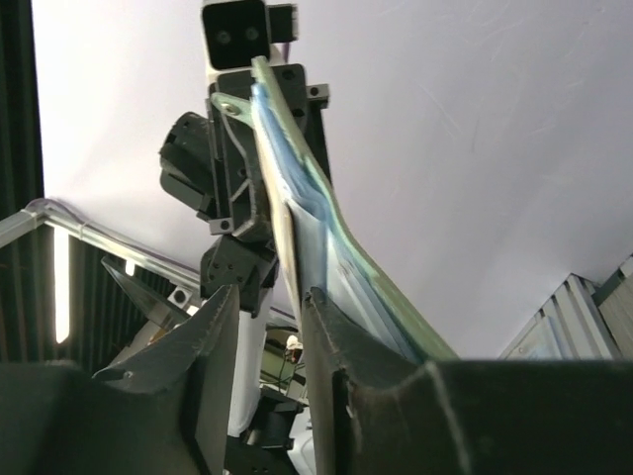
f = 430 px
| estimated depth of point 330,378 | 0.077 m |
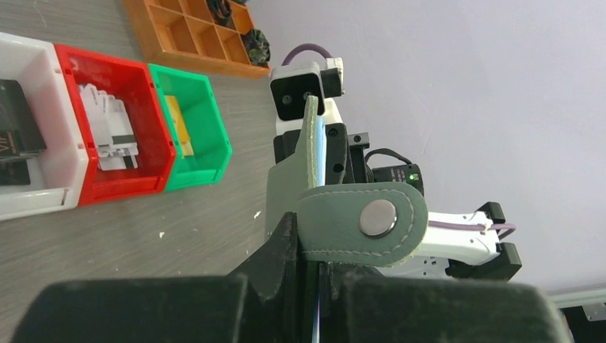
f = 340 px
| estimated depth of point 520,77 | 0.739 m |
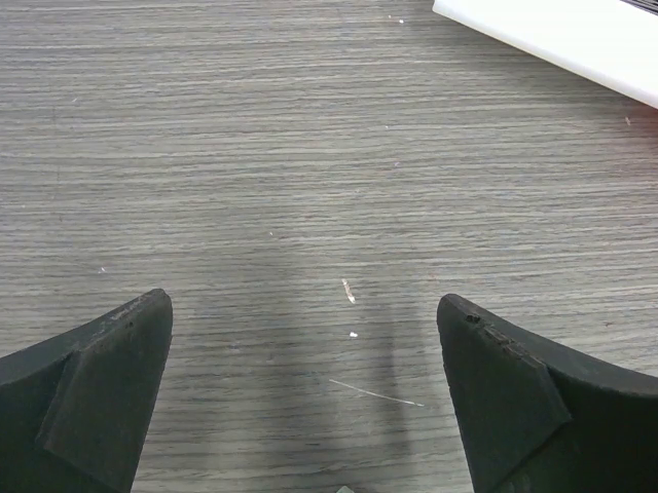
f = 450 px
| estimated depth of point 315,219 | 0.190 m |
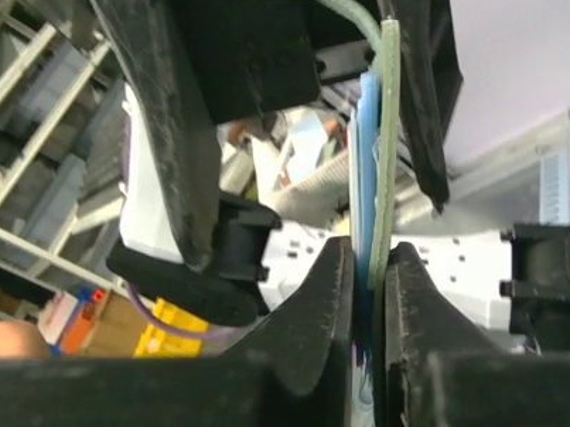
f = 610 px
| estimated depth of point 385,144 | 0.122 m |
